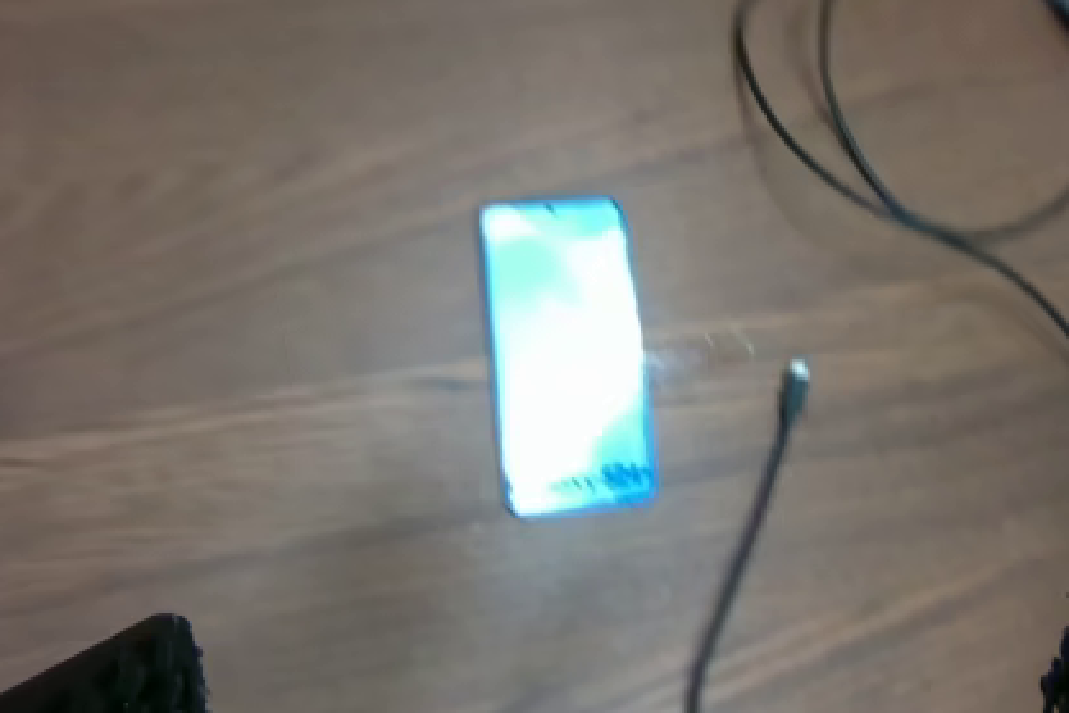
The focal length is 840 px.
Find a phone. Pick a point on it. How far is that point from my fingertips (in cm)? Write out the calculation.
Where the fingertips would meet: pixel (596, 660), depth ~ 9.5 cm
Phone: pixel (560, 291), depth ~ 43.1 cm
Ahead = object depth - fingertip depth = 43.1 - 9.5 = 33.6 cm
Right of the fingertips ~ -2.2 cm
Down from the fingertips ~ -7.2 cm
Distance = sqrt(ahead**2 + right**2 + down**2) = sqrt(33.6**2 + (-2.2)**2 + (-7.2)**2) = 34.4 cm
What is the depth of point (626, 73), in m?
0.463
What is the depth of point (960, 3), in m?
0.506
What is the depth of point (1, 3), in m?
0.415
